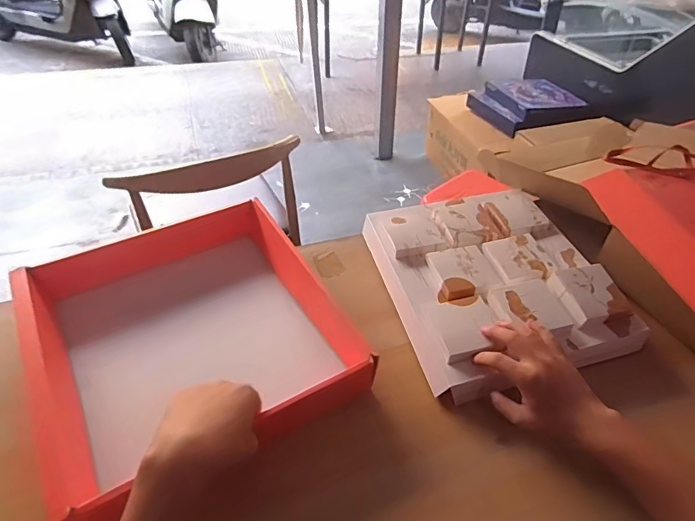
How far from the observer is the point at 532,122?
6.468ft

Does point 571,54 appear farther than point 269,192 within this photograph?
Yes

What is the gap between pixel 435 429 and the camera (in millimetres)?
560

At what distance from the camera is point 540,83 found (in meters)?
2.225

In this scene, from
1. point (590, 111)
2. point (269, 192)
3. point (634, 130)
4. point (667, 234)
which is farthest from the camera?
point (590, 111)

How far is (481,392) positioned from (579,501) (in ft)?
0.493

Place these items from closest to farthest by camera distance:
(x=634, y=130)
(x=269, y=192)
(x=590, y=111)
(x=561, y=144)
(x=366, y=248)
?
(x=366, y=248), (x=634, y=130), (x=561, y=144), (x=269, y=192), (x=590, y=111)

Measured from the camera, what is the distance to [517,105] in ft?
6.542

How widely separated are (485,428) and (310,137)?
2.446 metres

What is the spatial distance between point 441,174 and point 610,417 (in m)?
1.912

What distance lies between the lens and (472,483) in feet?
1.736

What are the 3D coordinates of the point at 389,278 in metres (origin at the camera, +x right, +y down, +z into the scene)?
(0.065, 0.028, 0.720)

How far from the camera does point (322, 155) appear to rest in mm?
2528

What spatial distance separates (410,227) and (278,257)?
215 mm

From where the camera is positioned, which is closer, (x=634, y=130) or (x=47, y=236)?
(x=634, y=130)

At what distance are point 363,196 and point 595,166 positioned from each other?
1.504 meters

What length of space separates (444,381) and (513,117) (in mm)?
1712

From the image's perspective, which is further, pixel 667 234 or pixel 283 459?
pixel 667 234

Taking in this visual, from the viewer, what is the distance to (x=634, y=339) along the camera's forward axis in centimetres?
60.2

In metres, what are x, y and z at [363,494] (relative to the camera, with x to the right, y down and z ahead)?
(0.019, 0.266, 0.535)

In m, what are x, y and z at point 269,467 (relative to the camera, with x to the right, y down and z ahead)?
(-0.083, 0.224, 0.517)

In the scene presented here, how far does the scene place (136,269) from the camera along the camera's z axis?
0.788m

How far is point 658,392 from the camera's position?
0.649m
